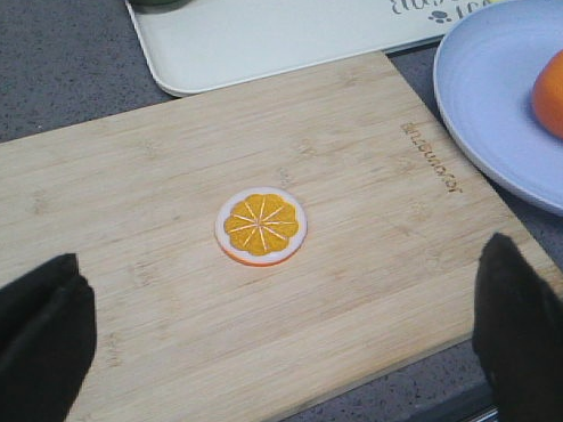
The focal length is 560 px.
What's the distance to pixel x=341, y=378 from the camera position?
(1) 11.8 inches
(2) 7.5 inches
(1)
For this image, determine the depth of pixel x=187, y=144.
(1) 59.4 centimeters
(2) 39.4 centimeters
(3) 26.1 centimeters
(2)
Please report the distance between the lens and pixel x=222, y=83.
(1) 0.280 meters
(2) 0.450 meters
(2)
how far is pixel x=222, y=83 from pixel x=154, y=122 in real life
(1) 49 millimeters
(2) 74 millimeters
(2)
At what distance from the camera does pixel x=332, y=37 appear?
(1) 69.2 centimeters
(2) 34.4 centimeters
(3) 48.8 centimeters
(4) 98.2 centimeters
(3)
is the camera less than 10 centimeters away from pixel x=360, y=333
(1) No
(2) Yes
(1)
